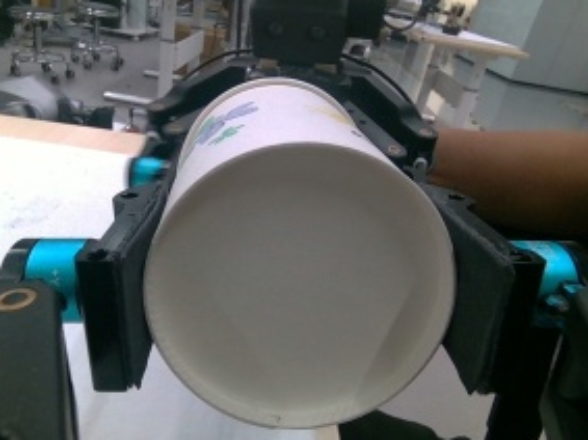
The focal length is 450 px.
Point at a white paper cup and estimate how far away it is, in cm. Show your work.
Location: (300, 272)
Endpoints: (176, 372), (391, 164)
Size in pixels = sqrt((391 - 176)**2 + (372 - 164)**2) = 299 px
True size ~ 5.3 cm
Distance from the camera = focal length * true size / size in pixels = 450 * 5.3 / 299 = 8.0 cm
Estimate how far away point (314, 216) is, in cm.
7.9
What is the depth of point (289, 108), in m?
0.098
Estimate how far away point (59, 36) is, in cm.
354.8
